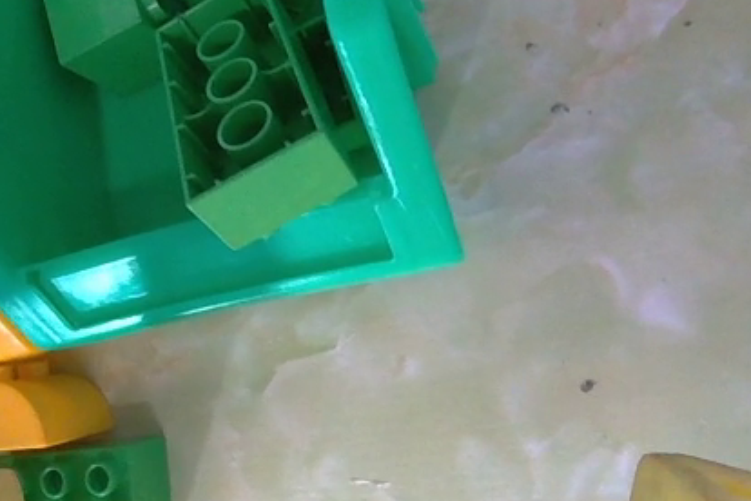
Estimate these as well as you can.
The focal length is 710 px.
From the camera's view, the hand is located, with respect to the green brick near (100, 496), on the right.
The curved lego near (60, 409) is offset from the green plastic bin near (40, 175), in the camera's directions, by 0 centimetres to the right, 7 centimetres down and 1 centimetre forward.
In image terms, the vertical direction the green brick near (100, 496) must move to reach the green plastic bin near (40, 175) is up.
